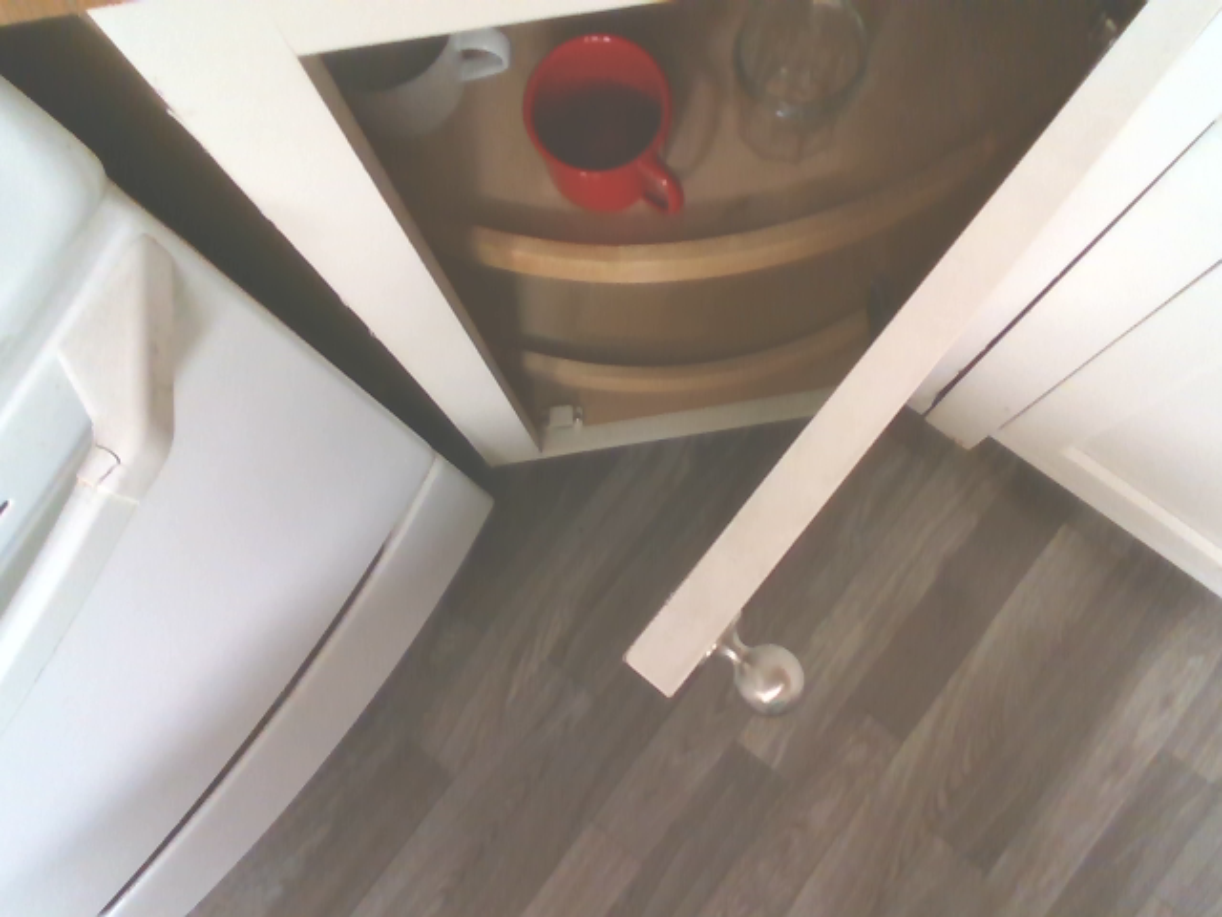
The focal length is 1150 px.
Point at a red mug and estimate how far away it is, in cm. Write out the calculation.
Position in the image: (600, 121)
Endpoints: (530, 136), (668, 119)
Span in pixels = √((668 − 530)² + (136 − 119)²) = 139 px
Physical span ≈ 8.7 cm
Distance = focal length × physical span ÷ span in pixels = 1150 × 8.7 ÷ 139 = 72.0 cm
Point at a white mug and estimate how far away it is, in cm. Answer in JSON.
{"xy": [430, 69], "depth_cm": 70.5}
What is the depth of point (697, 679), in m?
1.130
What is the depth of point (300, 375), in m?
0.605
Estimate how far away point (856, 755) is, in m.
1.112
